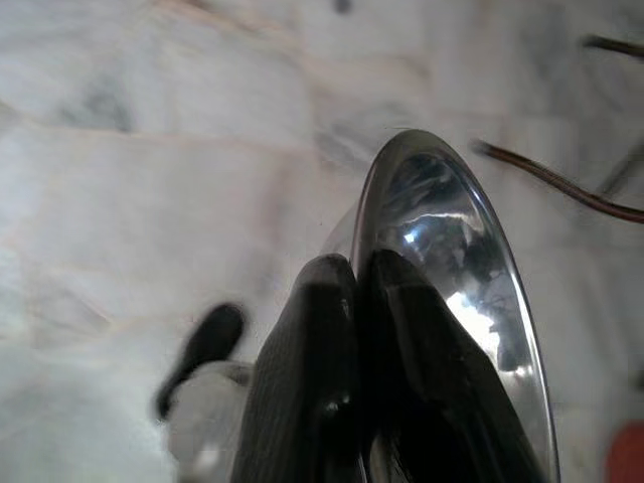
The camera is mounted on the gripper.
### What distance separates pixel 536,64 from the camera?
about 0.873 meters

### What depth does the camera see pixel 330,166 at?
about 0.747 meters

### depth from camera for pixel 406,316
about 0.068 meters

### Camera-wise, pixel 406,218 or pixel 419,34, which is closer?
pixel 406,218

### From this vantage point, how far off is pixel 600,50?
about 0.920 meters

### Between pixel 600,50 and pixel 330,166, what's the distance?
about 0.710 meters

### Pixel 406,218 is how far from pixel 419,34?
about 0.781 meters

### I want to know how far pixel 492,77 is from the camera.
about 0.846 meters

